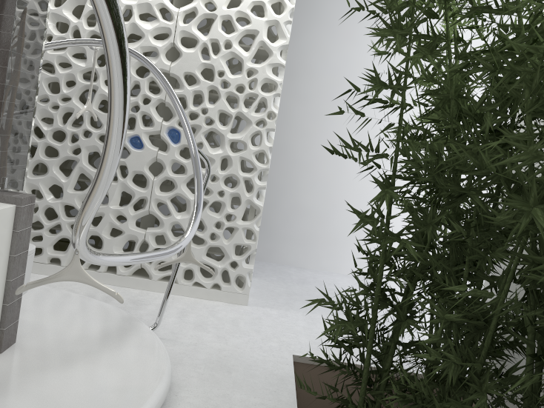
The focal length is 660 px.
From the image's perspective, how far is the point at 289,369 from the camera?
14.7 ft

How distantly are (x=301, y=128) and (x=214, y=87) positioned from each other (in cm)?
243

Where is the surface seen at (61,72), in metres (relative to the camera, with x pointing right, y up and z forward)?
(-1.85, 1.15, 5.77)

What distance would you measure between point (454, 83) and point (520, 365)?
70.4 inches

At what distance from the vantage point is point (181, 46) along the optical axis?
5.77 meters

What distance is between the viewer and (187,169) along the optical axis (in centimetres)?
585

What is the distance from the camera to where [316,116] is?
8051 mm

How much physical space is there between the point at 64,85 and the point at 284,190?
319cm

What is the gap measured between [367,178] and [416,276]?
16.3 ft

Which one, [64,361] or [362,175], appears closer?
[64,361]

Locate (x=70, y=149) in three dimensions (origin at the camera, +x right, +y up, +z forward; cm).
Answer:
(-179, 49, 586)

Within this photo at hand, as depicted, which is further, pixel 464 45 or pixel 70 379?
pixel 464 45

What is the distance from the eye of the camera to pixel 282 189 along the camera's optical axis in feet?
26.7

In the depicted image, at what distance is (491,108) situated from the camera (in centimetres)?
263

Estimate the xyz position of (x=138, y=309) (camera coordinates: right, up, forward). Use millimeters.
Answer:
(-1069, -846, 5316)

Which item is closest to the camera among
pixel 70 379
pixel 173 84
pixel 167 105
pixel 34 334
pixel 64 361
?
pixel 70 379

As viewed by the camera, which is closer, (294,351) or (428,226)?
(428,226)

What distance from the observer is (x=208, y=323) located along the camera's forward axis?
5.25 meters

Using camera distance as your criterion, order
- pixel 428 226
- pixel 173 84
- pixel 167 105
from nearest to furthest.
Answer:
pixel 428 226 < pixel 167 105 < pixel 173 84

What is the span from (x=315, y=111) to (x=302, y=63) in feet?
2.00

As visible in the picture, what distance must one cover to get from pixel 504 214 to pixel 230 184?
6028mm

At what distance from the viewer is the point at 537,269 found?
2.11 metres

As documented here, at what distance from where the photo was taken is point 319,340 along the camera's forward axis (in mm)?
5252
